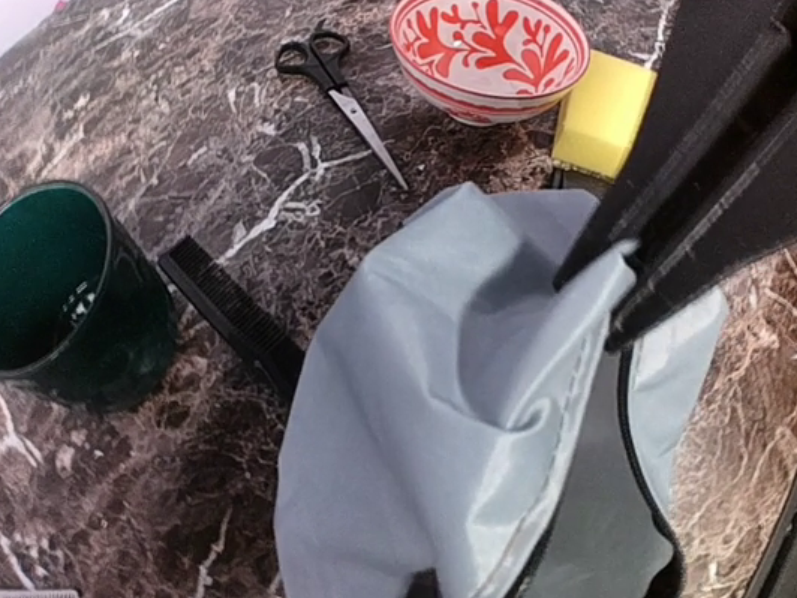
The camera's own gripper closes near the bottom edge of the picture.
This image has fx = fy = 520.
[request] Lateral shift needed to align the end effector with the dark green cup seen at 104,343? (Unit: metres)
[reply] left by 0.134 m
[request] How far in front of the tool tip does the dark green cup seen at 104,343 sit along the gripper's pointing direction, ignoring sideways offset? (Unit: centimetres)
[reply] 8.6 cm
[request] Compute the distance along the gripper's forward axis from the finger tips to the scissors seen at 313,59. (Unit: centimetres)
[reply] 28.9 cm
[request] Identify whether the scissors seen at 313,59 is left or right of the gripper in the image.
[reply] left
